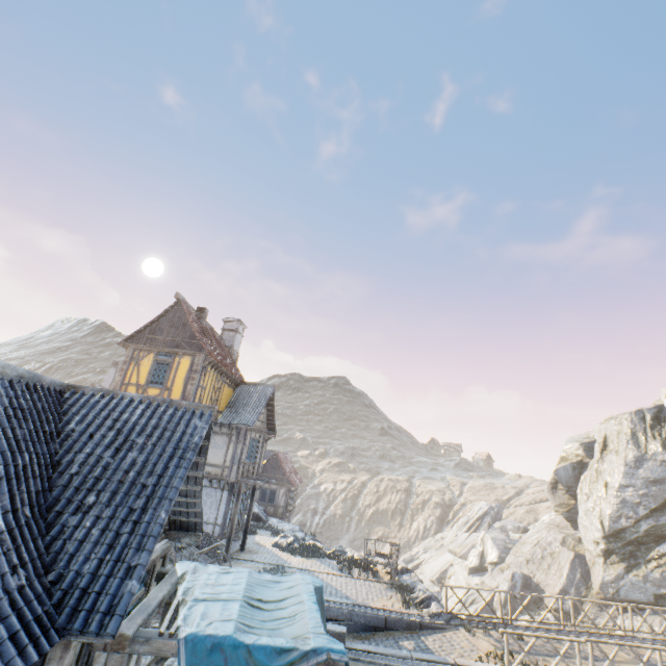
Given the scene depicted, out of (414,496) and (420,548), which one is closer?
(420,548)

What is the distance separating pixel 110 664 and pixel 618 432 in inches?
1456

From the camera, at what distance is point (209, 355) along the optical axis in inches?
667

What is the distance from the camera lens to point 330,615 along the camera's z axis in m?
14.0

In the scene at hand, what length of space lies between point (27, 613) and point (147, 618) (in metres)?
2.14

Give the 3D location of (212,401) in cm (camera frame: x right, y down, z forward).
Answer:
(-681, 386, 1888)

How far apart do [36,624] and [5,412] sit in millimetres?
2951

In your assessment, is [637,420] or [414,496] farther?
[414,496]

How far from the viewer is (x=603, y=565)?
25.5 metres

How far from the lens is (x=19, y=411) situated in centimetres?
527

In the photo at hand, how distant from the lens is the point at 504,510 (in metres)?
55.6

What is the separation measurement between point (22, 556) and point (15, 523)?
458mm

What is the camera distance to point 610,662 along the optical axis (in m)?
10.9

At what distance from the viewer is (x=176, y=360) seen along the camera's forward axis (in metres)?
17.0

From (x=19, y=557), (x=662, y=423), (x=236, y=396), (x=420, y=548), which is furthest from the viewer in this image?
(x=420, y=548)

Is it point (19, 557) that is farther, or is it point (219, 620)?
point (219, 620)

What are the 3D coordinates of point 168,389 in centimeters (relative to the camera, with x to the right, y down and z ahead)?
(-816, 280, 1647)

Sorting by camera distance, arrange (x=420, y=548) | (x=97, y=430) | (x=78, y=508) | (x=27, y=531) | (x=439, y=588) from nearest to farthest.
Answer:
(x=27, y=531), (x=78, y=508), (x=97, y=430), (x=439, y=588), (x=420, y=548)

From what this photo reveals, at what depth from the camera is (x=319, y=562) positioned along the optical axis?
20141 mm

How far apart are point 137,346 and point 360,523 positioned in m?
52.6

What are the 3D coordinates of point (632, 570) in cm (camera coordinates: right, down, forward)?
(2156, 1714, 2400)

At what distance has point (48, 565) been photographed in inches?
172

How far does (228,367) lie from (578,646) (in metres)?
18.7
